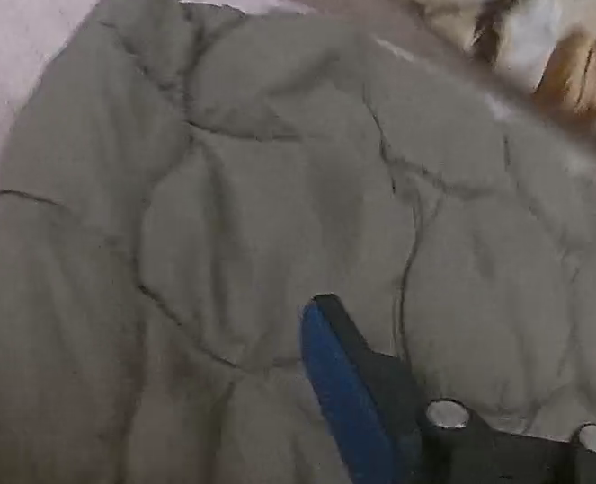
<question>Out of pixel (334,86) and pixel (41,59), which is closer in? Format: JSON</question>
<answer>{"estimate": "pixel (334,86)"}</answer>
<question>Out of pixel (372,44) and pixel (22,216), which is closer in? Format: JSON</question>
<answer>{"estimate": "pixel (22,216)"}</answer>
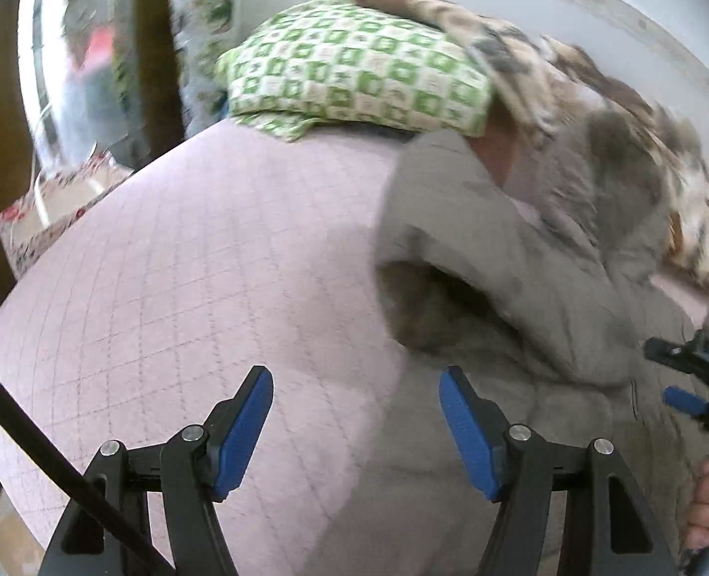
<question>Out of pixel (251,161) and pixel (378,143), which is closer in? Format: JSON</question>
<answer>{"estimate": "pixel (251,161)"}</answer>
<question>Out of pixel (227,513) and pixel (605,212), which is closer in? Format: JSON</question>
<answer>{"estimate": "pixel (227,513)"}</answer>
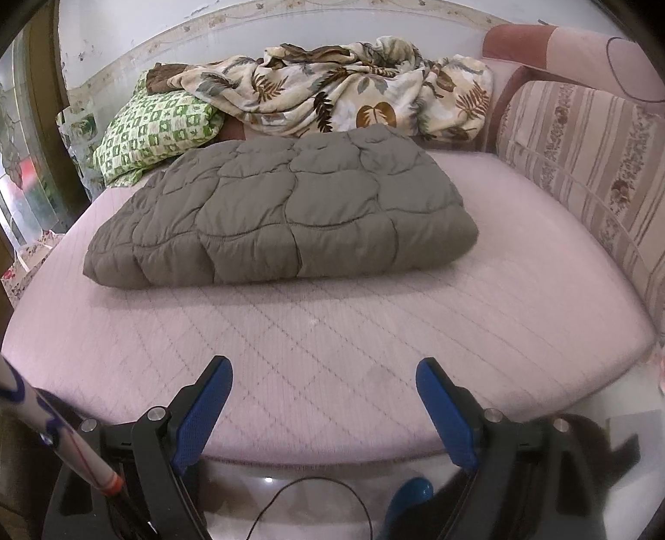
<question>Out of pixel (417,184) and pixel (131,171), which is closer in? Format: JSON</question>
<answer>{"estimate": "pixel (417,184)"}</answer>
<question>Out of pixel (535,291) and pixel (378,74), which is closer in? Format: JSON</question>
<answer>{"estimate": "pixel (535,291)"}</answer>
